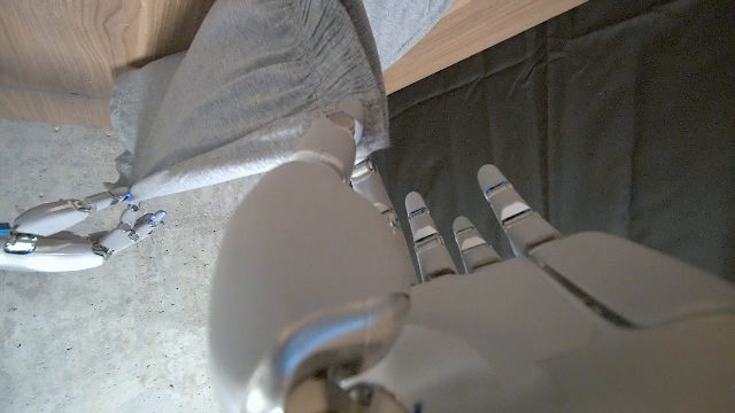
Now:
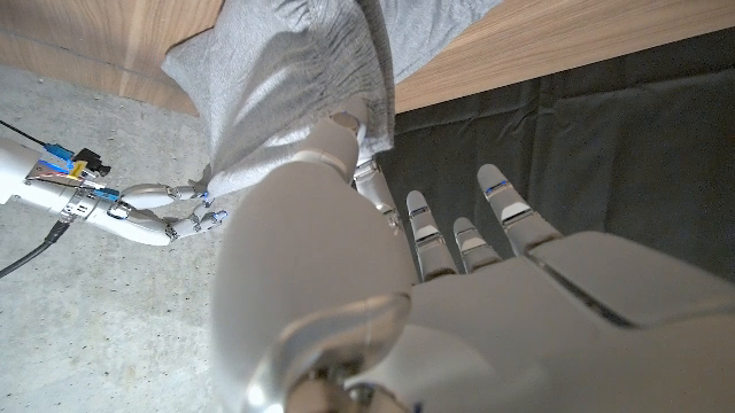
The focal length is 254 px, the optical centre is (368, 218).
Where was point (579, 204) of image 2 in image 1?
[601, 147]
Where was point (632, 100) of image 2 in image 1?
[648, 28]
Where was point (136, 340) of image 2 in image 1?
[189, 348]
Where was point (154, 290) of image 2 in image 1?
[196, 302]
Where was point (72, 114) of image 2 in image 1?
[91, 151]
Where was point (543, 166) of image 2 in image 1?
[559, 115]
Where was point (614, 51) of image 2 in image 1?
out of view
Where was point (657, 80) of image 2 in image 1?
[674, 1]
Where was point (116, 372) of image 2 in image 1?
[178, 379]
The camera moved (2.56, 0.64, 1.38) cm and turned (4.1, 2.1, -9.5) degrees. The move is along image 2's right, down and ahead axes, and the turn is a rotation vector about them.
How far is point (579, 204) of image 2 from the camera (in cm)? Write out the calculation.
Match in image 1: (601, 147)
Lens distortion: small
Corrected for the turn = (601, 147) rotated by (-4.1, -2.1, 9.5) degrees = (588, 205)
Disparity in x = 588 − 579 = 9 px, too small to triangulate
Depth by eye ≈ 40.7 cm
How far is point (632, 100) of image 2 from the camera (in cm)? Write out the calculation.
Match in image 1: (648, 28)
Lens distortion: small, but non-square pixels can throw off triangulation
Depth by eye ≈ 37.2 cm
